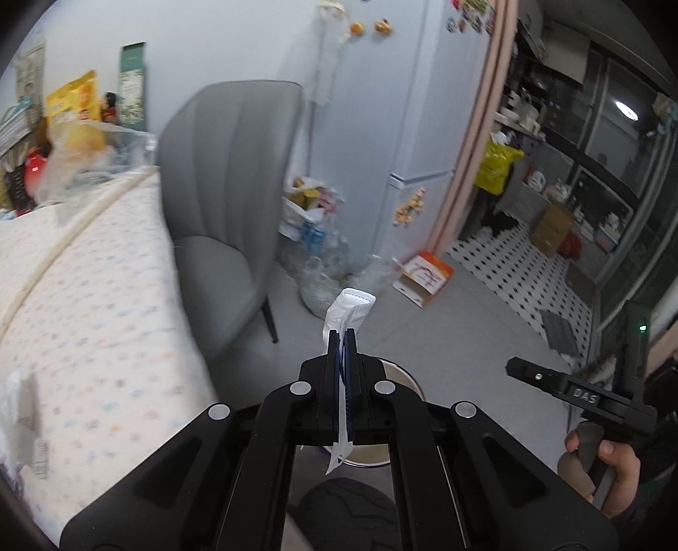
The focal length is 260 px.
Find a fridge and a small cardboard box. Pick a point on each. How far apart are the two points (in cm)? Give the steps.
Fridge: pixel (387, 136), depth: about 80.4 cm
Small cardboard box: pixel (424, 276), depth: about 120.8 cm
Offset across the image: about 54.8 cm
Depth offset = 120.8 - 80.4 = 40.4 cm
Straight-line distance = sqrt(offset across the image^2 + depth offset^2) = sqrt(54.8^2 + 40.4^2) = 68.1 cm
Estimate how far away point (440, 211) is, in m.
1.207
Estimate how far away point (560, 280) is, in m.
1.600
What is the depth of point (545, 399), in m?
0.868
